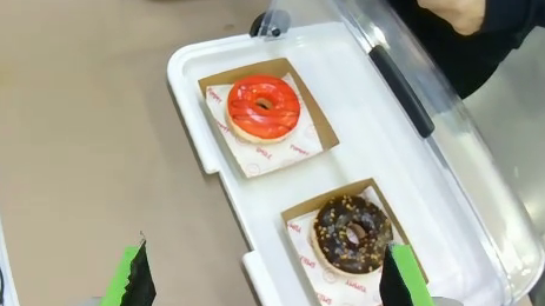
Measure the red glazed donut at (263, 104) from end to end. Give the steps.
True size ≈ 8.7 cm
Endpoints: (227, 109), (299, 109)
Size in pixels = 299 - 227 = 72 px
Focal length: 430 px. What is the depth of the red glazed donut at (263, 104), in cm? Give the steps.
Distance = focal length * true size / size in pixels = 430 * 8.7 / 72 = 52.0 cm
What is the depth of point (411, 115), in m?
0.338
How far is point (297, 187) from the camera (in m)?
0.497
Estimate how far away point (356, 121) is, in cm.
56.4
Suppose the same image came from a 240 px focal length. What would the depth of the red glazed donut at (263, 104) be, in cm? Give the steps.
Distance = focal length * true size / size in pixels = 240 * 8.7 / 72 = 29.0 cm
